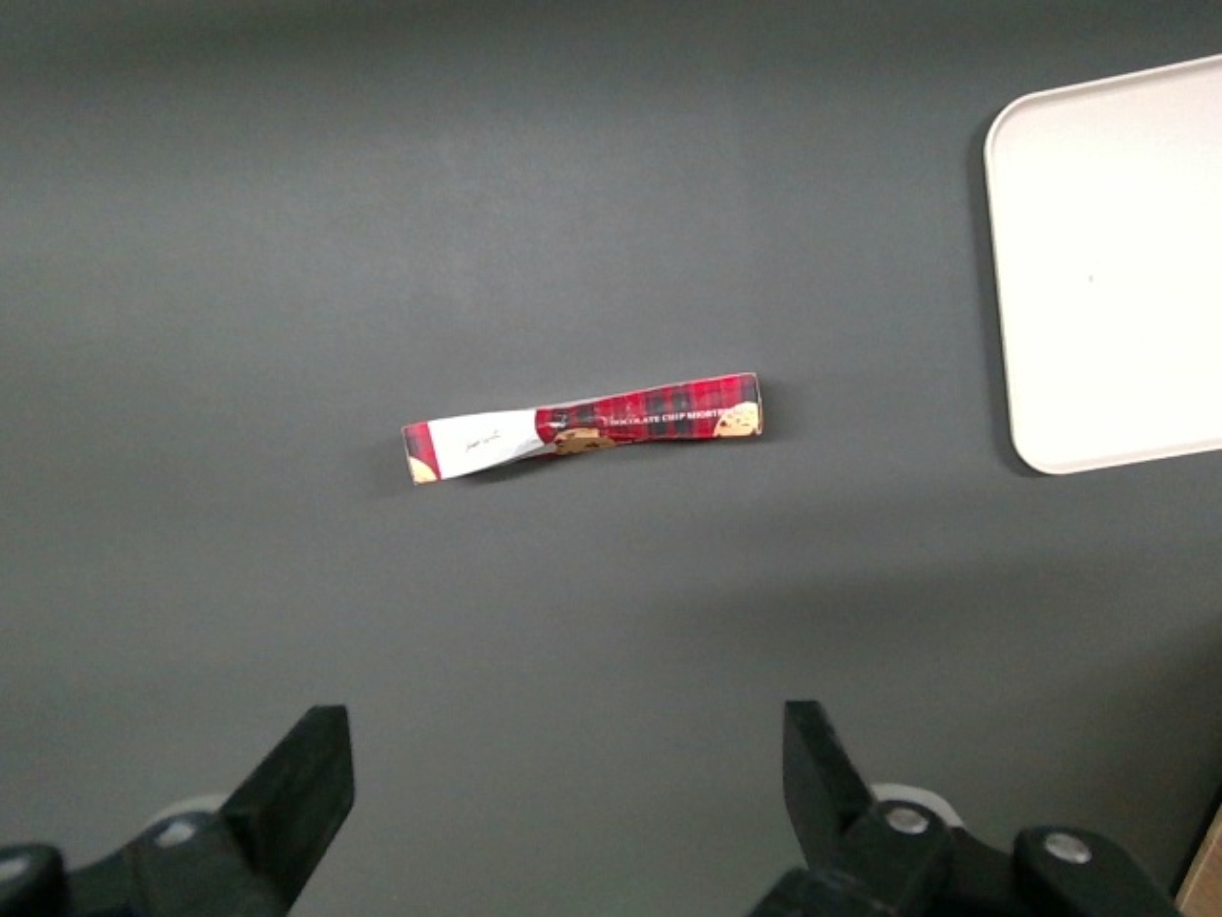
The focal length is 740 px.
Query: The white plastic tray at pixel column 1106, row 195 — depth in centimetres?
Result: 51.0 cm
